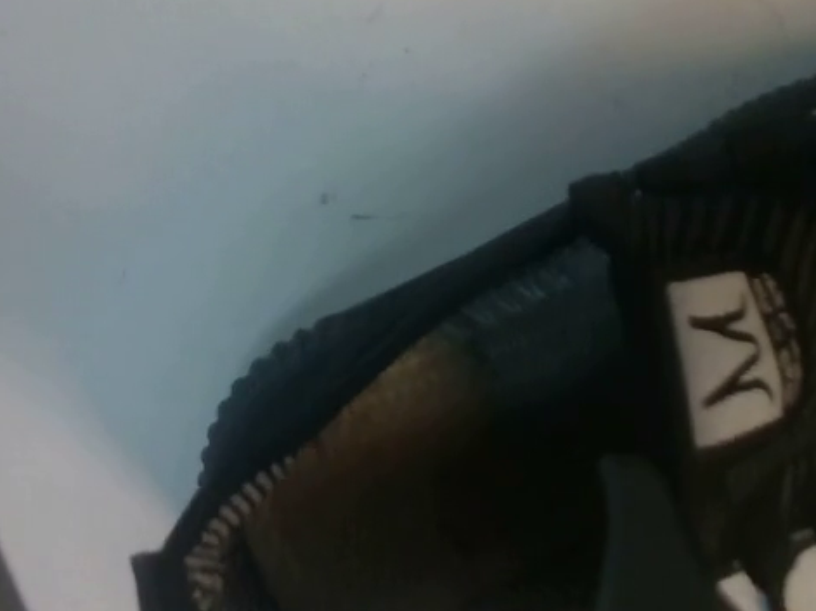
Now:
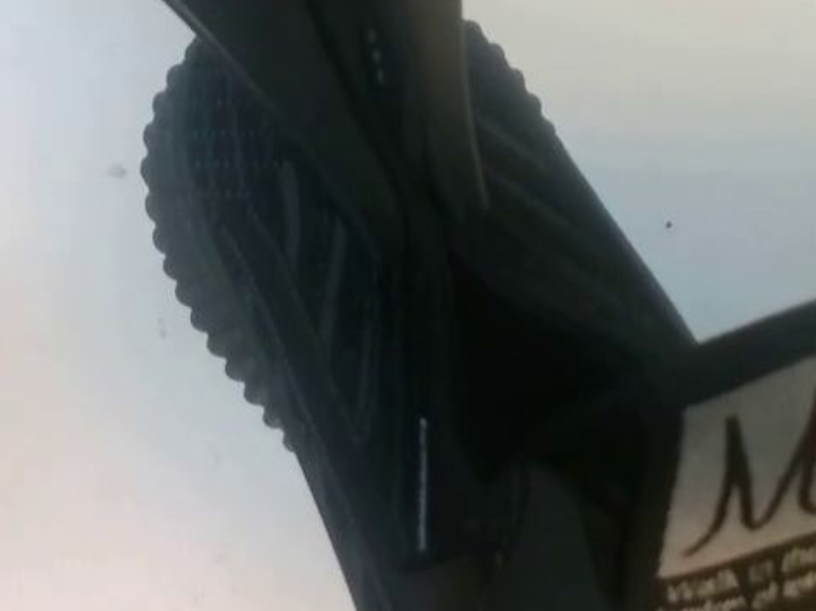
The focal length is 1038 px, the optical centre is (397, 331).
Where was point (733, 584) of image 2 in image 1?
moved
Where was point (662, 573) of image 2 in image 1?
moved
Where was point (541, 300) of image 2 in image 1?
moved
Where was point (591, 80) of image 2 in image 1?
out of view
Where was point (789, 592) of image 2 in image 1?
moved
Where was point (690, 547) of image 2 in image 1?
moved
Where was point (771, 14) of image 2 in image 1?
out of view
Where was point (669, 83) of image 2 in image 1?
out of view
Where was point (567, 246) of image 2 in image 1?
moved
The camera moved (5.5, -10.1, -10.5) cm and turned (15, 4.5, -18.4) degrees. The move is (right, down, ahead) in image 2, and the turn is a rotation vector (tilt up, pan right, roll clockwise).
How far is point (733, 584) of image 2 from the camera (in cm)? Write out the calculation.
Same point in image 1: it moved, so can't triangulate
Depth by eye ≈ 13.5 cm
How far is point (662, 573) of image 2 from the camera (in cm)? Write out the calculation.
Same point in image 1: it moved, so can't triangulate
Depth by eye ≈ 13.2 cm
